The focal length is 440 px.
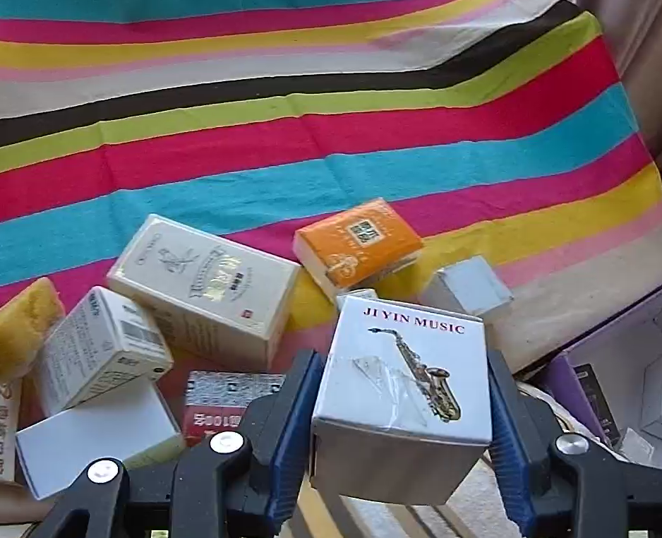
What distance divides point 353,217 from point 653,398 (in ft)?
1.242

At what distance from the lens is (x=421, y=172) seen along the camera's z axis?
38.2 cm

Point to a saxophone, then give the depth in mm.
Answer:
[401, 380], 94 mm

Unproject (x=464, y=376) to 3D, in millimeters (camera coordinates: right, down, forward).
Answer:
(30, 26, 96)

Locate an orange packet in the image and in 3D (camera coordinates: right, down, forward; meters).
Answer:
(359, 242), at (0.018, -0.017, 0.280)

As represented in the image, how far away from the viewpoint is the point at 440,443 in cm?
8.4

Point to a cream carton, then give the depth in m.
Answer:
[204, 288], 0.217 m

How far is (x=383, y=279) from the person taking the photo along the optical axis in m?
0.299

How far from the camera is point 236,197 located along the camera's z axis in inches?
12.86

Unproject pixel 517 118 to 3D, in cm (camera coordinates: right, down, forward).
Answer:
(22.2, -18.2, 46.7)

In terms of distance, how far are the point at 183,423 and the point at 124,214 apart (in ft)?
0.574

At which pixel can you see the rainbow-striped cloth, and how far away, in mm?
[236,111], 397 mm

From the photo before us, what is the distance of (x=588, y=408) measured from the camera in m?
0.249

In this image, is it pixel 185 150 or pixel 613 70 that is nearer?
pixel 185 150

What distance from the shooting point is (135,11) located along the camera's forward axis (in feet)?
1.520

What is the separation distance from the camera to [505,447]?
0.260 feet

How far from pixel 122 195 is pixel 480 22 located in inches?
19.64

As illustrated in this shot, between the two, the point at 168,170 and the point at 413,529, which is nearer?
the point at 413,529

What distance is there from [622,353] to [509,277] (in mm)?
231

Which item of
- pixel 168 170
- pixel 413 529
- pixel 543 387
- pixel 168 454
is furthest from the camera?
pixel 168 170

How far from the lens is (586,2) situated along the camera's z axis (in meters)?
0.430
